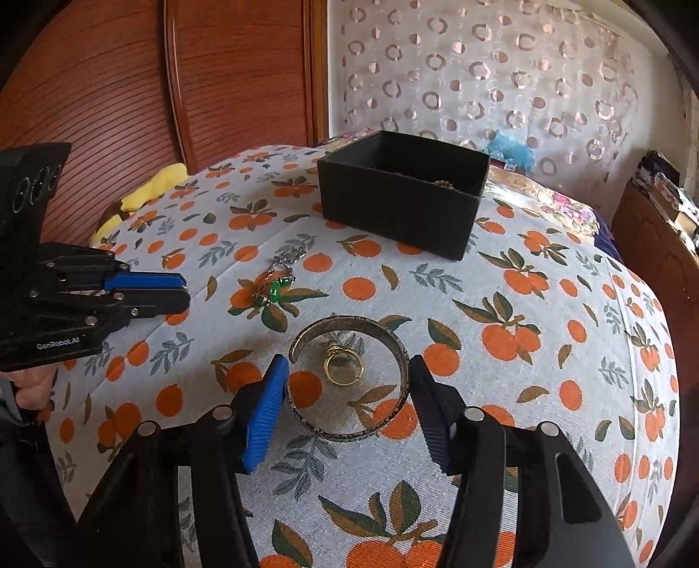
(1) For this image, determine the depth of the point at column 145, row 154. [centimetres]
Solution: About 59.2 cm from the camera.
(2) For this image, determine the depth of the point at column 351, row 78. [centimetres]
Solution: About 165.1 cm from the camera.
(3) For this image, determine the depth of the bed @ column 545, row 393. [centimetres]
Solution: About 11.9 cm from the camera.
(4) For this image, determine the depth of the point at column 311, row 282. [centimetres]
Solution: About 18.2 cm from the camera.
(5) For this image, determine the depth of the point at column 453, row 146. [centimetres]
Solution: About 23.4 cm from the camera.
(6) For this image, determine the depth of the point at column 415, row 464. [centimetres]
Solution: About 10.3 cm from the camera.
(7) Does the point at column 185, row 338 sit beyond the 8 cm mark from the camera? (yes/no)
Solution: Yes.
(8) Estimate the distance that separates the bed @ column 545, row 393 and the point at column 415, row 464. [centimetres]
Solution: It comes to 8.9 cm.
